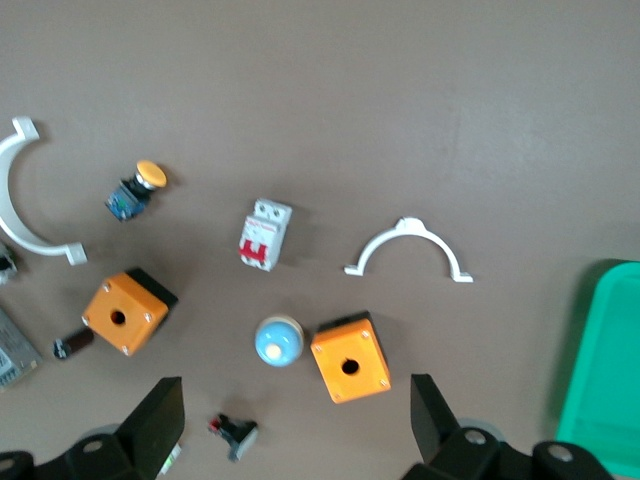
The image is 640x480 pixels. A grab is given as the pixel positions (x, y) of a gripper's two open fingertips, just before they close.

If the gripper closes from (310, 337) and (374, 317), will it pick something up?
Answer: Yes

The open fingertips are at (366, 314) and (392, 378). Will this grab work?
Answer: Yes

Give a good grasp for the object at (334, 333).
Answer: [[366, 314], [391, 378]]

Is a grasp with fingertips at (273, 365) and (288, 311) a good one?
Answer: Yes

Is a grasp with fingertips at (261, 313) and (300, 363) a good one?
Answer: Yes

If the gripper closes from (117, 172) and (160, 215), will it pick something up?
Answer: Yes

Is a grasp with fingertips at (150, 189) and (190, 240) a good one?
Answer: No

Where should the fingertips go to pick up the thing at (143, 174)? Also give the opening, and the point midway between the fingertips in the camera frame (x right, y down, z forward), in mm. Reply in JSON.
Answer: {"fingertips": [[125, 175], [156, 207]], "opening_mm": 58, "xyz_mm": [-241, -66, 510]}

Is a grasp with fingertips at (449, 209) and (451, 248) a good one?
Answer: No

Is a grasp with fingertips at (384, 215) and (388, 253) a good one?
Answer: Yes

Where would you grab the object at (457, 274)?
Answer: [[408, 241], [410, 209]]

